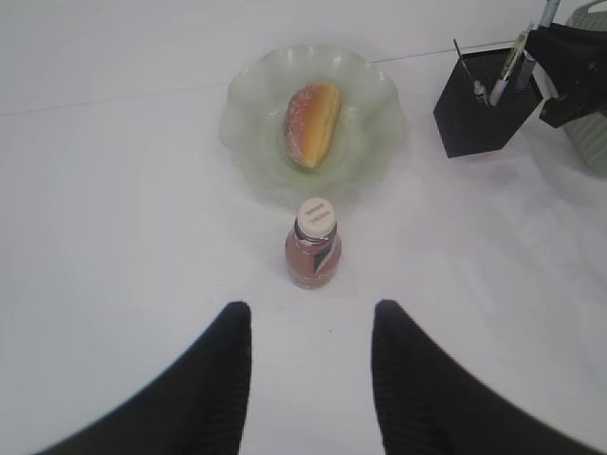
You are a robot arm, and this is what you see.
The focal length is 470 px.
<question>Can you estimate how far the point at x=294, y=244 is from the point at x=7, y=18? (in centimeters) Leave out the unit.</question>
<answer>56.4</answer>
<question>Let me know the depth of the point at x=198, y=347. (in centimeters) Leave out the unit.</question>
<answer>9.4</answer>
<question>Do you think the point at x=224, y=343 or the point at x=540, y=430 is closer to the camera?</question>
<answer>point at x=540, y=430</answer>
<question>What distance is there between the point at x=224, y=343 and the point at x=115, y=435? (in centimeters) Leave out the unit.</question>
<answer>3.1</answer>
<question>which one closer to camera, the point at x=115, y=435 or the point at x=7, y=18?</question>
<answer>point at x=115, y=435</answer>
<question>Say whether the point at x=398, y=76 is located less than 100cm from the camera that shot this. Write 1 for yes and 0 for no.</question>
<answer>1</answer>
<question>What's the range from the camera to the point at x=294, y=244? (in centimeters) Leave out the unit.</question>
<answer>43.0</answer>
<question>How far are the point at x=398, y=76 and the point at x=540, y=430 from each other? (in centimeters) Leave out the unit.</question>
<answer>61.4</answer>
